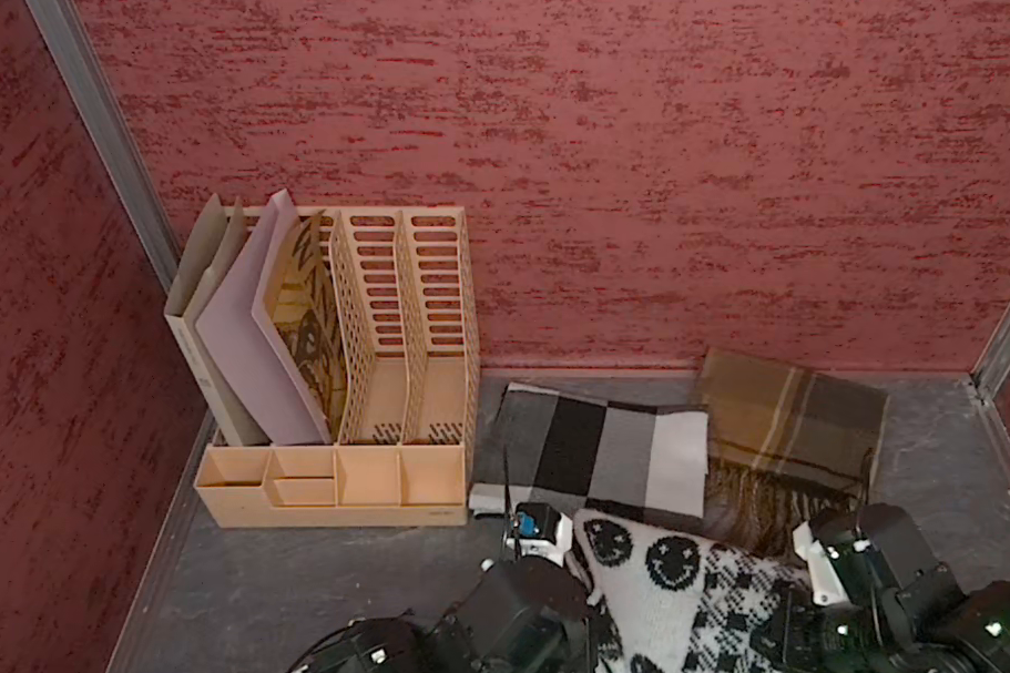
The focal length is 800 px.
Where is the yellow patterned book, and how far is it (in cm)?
(302, 313), 101.2 cm
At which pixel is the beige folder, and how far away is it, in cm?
(233, 426), 99.3 cm
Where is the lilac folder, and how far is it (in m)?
(272, 398), 1.012 m
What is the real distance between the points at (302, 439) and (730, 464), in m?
0.57
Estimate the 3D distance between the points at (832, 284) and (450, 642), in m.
0.85
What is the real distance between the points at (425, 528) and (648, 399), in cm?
38.7
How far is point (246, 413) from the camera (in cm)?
97.5
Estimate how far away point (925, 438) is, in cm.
116.1
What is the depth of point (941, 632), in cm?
51.9
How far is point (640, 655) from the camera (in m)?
0.78
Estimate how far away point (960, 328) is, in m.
1.21
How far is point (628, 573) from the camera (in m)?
0.84
